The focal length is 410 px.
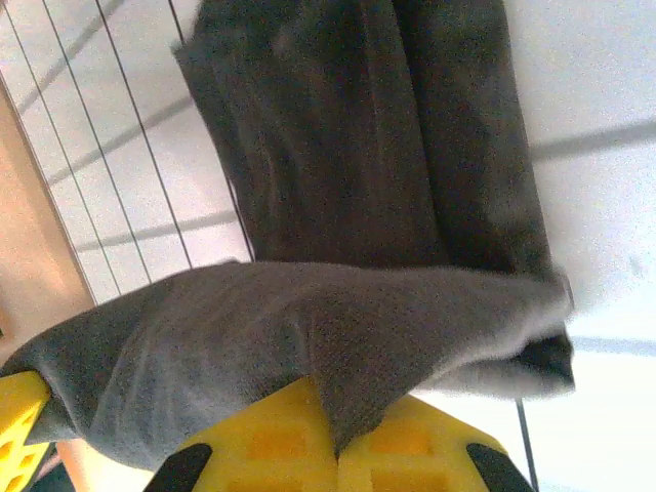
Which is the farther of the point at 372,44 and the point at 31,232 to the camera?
the point at 31,232

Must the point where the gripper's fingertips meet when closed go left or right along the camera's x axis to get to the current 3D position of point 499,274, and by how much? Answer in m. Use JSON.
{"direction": "right", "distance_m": 0.086}

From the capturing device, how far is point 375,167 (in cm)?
23.5

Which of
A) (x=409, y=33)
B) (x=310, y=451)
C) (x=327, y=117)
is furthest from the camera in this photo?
(x=327, y=117)

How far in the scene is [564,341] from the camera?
20.4 centimetres

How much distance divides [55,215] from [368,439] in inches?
26.81

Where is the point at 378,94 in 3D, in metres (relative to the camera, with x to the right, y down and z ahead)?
(0.027, -0.082, 0.213)

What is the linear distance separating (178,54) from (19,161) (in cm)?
45.4

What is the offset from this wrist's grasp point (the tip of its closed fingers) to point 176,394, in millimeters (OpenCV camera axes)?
(-54, 15, 47)

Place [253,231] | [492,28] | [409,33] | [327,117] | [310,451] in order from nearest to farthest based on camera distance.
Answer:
[310,451] → [492,28] → [409,33] → [327,117] → [253,231]

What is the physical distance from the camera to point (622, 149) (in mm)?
170

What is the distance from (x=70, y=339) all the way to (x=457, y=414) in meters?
0.233

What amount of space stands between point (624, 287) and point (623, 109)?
80 mm

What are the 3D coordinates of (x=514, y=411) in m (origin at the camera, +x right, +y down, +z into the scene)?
(0.113, 0.097, 0.243)

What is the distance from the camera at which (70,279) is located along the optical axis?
2.109 ft

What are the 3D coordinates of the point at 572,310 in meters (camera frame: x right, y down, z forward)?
(0.124, 0.030, 0.204)

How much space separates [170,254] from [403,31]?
0.326 m

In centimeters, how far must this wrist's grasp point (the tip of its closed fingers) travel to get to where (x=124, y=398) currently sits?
10.8

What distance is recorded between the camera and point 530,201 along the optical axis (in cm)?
19.4

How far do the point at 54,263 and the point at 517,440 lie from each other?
672mm

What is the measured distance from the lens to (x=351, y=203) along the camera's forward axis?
254 mm

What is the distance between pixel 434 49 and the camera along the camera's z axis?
197 mm

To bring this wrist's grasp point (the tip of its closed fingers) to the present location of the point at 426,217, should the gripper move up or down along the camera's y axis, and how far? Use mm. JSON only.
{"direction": "up", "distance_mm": 52}

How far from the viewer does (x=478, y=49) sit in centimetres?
18.6

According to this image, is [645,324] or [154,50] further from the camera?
[154,50]

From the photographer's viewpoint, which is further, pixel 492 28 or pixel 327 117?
pixel 327 117

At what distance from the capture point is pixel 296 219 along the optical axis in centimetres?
28.5
